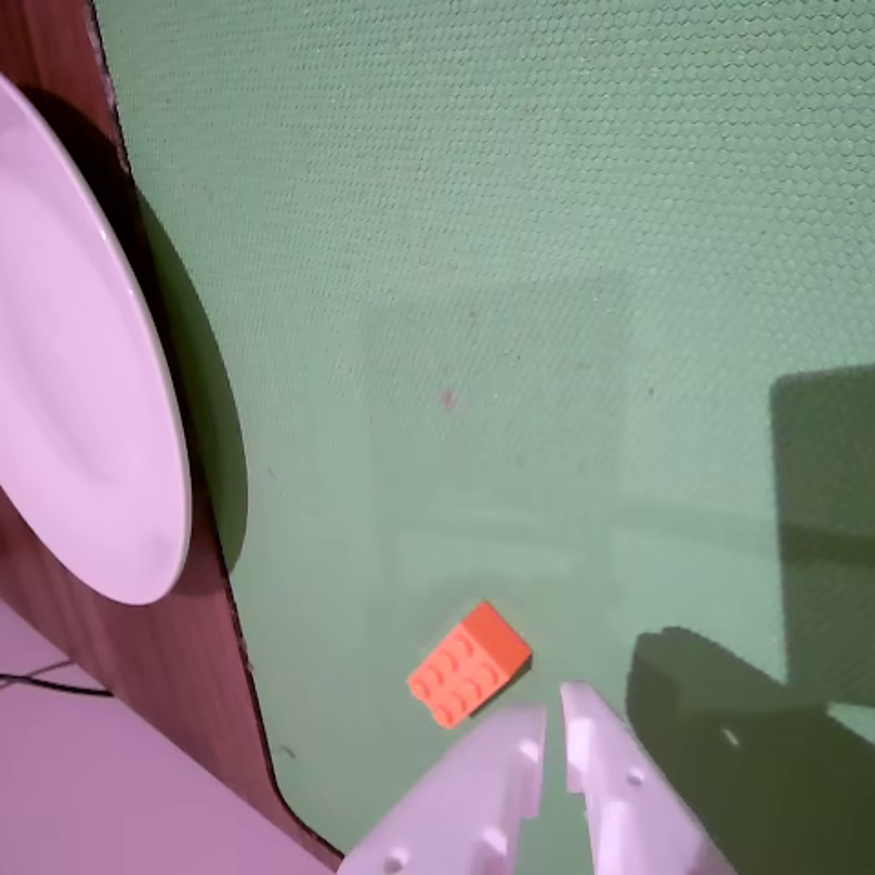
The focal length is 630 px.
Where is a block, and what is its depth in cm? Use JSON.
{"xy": [469, 666], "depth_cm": 15.2}
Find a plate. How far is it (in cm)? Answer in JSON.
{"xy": [55, 365], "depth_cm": 25.2}
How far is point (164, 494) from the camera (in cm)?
21.2
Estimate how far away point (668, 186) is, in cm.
9.7
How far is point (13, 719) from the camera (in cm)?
43.3
